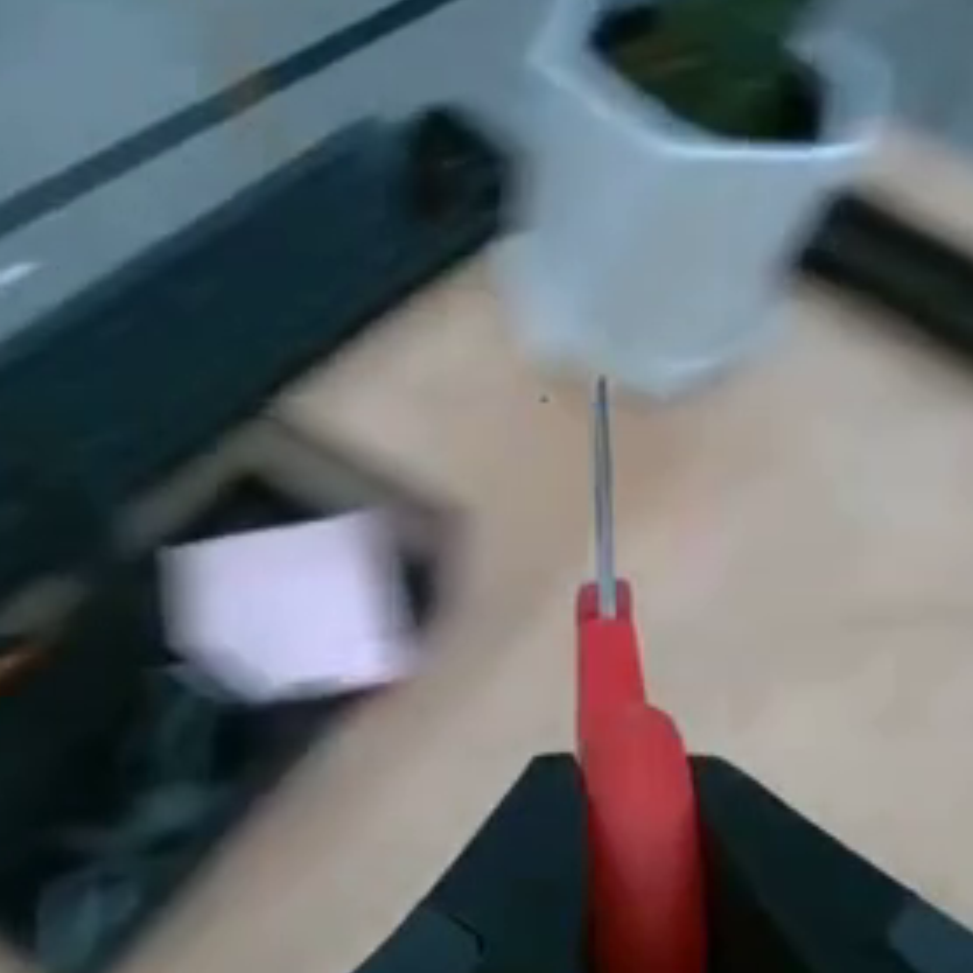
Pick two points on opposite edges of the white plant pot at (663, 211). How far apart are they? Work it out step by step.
Actual span ≈ 12.5 cm
Opposite edges: (531, 142), (808, 240)
Apparent span = √((808 - 531)² + (240 - 142)²) = 294 px
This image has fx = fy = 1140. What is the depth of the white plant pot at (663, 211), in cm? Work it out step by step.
Distance from the camera = focal length · actual span / apparent span = 1140 · 12.5 / 294 = 48.5 cm
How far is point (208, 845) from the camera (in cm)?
37.6
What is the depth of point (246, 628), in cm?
41.9
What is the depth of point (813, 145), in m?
0.463
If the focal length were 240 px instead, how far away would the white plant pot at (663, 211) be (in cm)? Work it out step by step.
Distance from the camera = focal length · actual span / apparent span = 240 · 12.5 / 294 = 10.2 cm
